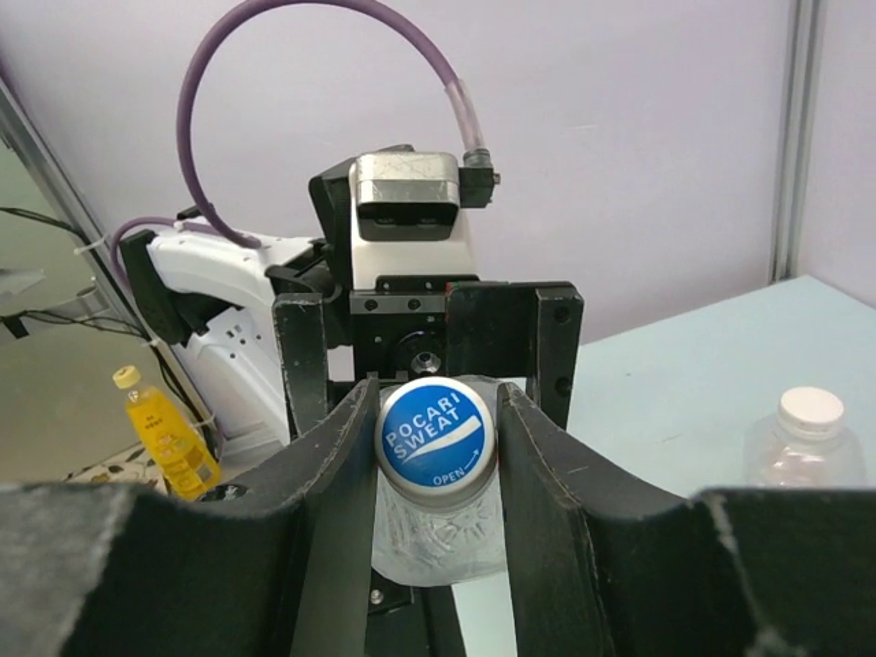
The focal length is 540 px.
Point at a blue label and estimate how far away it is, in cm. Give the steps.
Pixel: (433, 437)
Endpoints: (387, 412), (478, 458)
Size in pixels = sqrt((478 - 387)^2 + (458 - 412)^2) = 102 px
True size ≈ 2.4 cm
Distance = focal length * true size / size in pixels = 540 * 2.4 / 102 = 12.7 cm
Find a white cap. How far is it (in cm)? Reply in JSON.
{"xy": [810, 411], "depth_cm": 37.2}
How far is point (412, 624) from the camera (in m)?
0.55
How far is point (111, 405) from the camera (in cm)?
85.5
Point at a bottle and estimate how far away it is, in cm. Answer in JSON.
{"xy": [162, 427], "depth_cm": 73.3}
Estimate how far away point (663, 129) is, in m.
0.79
